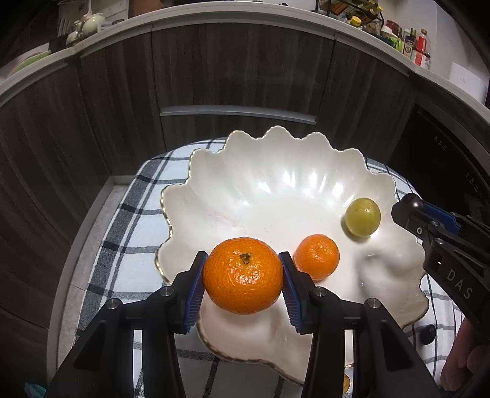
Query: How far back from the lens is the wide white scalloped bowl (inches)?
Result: 9.8 inches.
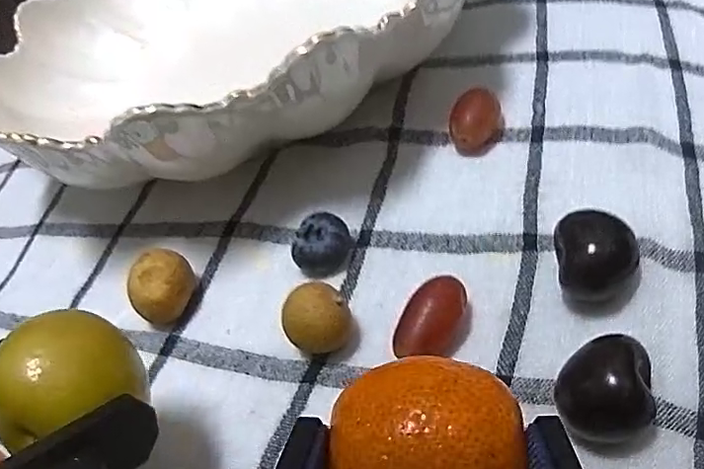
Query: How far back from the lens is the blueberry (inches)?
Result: 8.1 inches.
